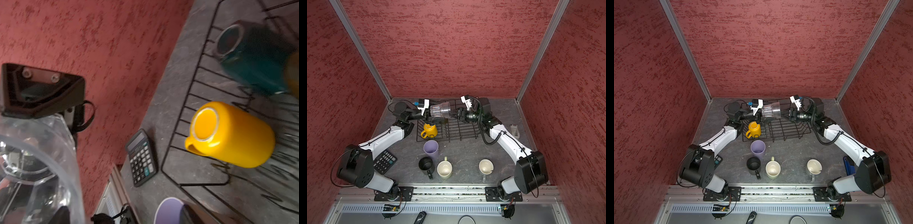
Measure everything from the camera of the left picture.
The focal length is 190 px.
- the teal mug at [253, 58] lateral offset from the gripper axis: right by 7.1 in
- the teal mug at [253, 58] forward separation from the fingertips along the tool axis: 8.0 in
